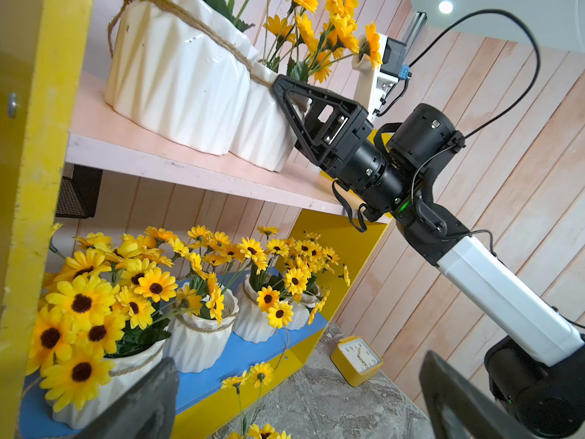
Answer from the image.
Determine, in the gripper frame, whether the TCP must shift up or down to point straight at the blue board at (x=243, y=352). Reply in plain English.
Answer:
Move the gripper down.
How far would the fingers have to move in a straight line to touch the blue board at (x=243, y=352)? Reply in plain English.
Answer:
Around 33.1 cm, I'd say.
